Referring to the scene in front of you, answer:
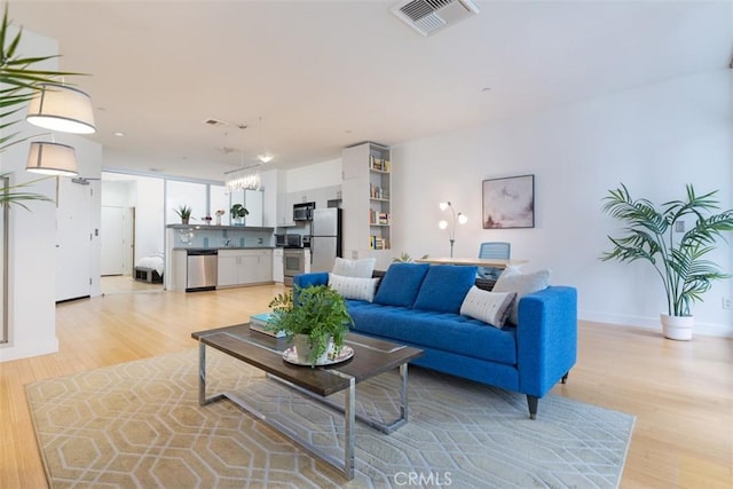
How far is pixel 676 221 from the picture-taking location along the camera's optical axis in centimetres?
403

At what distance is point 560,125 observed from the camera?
4.75 m

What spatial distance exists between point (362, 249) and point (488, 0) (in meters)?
4.24

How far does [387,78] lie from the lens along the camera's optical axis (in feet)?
12.7

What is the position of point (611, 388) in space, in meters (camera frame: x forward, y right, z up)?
(2.54, 1.70, -1.00)

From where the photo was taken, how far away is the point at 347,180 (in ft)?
21.4

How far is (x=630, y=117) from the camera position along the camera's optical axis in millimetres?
4270

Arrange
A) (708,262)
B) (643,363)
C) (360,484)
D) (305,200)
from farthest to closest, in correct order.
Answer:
1. (305,200)
2. (708,262)
3. (643,363)
4. (360,484)

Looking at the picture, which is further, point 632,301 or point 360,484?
point 632,301

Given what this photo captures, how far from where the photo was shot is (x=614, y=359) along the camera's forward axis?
3.15 meters

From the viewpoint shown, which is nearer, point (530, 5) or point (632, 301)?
point (530, 5)

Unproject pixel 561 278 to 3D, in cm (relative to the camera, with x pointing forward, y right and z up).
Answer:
(477, 255, -45)

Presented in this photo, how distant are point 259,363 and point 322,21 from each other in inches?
102

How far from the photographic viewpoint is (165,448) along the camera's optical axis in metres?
1.81

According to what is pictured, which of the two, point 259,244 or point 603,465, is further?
point 259,244

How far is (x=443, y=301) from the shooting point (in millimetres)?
2982

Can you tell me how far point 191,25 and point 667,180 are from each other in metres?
4.99

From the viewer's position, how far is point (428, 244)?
6.05m

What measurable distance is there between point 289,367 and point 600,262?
4220mm

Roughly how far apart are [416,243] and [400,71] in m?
3.09

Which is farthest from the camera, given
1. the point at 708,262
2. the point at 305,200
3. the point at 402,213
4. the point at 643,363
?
the point at 305,200

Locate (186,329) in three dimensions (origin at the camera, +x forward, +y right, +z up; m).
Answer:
(4.18, -2.06, -0.97)

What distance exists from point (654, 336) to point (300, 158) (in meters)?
6.39
